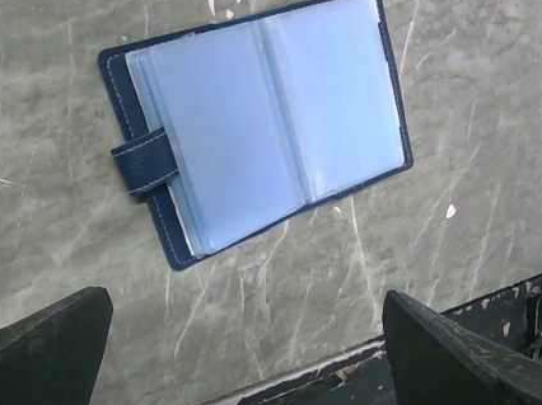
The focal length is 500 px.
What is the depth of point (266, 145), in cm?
24.4
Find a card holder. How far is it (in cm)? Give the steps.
Pixel: (258, 117)
Endpoints: (234, 21), (282, 219)
Size in the image = √((282 − 234)² + (219 − 21)²) = 204 px
True size ≈ 9.7 cm
Distance from the camera = focal length × true size / size in the image = 500 × 9.7 / 204 = 23.8 cm
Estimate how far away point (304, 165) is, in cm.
25.8
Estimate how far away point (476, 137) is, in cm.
35.0
